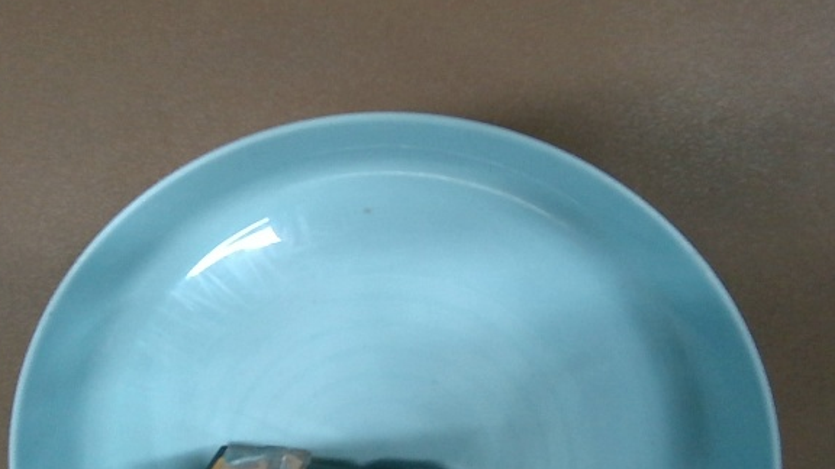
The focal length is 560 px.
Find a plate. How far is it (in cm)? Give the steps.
Location: (364, 285)
Edge pixels: (34, 339), (761, 368)
Size in the image = sqrt((761 - 34)^2 + (368 - 339)^2) = 728 px
Physical size: about 16.4 cm
Depth = focal length * physical size / size in the image = 560 * 16.4 / 728 = 12.6 cm
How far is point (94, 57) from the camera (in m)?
0.135
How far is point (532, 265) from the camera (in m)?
0.133
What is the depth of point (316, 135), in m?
0.121
